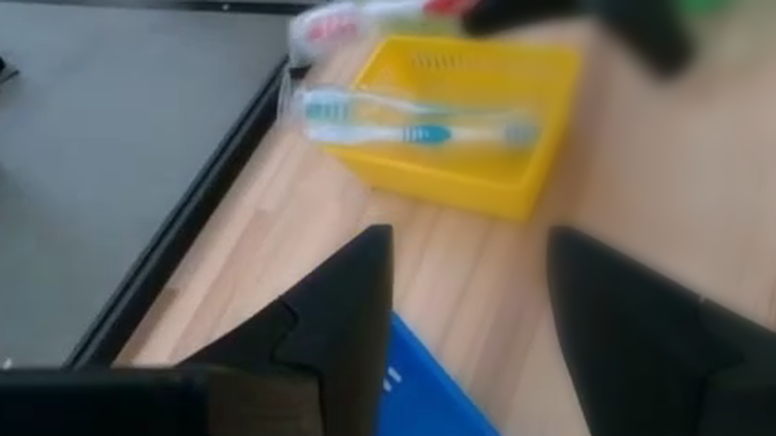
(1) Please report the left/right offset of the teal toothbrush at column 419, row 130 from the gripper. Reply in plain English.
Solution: The lateral shift required before the jaws line up with the teal toothbrush at column 419, row 130 is 1.1 cm to the left.
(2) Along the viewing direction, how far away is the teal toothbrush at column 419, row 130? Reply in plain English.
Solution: The distance from the camera to the teal toothbrush at column 419, row 130 is 39.5 cm.
